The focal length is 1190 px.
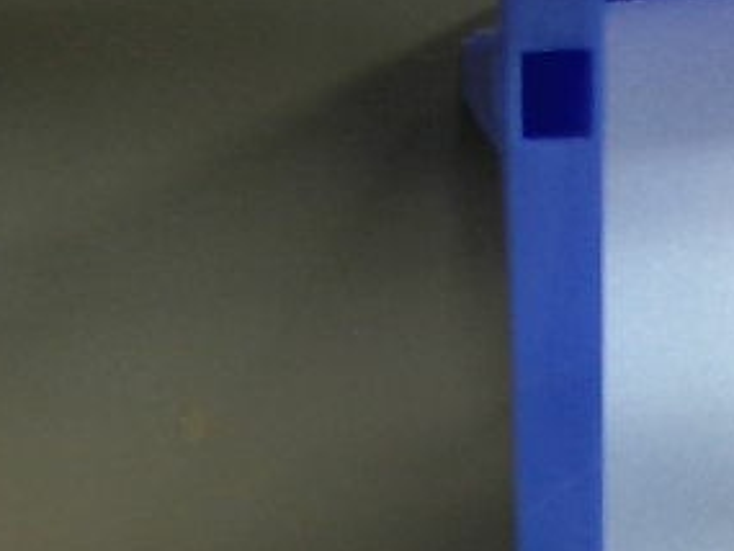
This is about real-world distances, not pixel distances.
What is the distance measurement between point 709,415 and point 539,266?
14.1 centimetres

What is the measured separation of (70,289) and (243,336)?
4.4cm

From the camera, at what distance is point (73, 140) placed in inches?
11.31

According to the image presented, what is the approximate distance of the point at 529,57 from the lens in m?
0.143

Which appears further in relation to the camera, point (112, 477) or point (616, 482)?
point (112, 477)

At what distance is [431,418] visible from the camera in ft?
0.969

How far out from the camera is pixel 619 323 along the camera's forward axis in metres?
0.271

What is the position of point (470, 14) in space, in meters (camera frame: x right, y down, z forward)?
(0.023, -0.059, 0.279)

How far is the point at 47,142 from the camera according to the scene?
288 mm

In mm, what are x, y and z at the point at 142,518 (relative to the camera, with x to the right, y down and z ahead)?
(-58, 63, 303)

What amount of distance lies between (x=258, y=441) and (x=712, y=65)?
138 millimetres

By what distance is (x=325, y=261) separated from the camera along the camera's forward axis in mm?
290

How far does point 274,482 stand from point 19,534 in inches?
2.72

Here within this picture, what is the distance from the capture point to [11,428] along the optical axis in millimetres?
300

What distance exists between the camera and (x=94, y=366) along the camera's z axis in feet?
0.973

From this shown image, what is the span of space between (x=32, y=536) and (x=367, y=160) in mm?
131

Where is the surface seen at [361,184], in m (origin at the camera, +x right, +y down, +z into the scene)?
(-0.001, -0.021, 0.286)

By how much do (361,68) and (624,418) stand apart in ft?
0.332

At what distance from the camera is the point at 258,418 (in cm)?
29.7

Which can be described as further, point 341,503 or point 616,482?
point 341,503
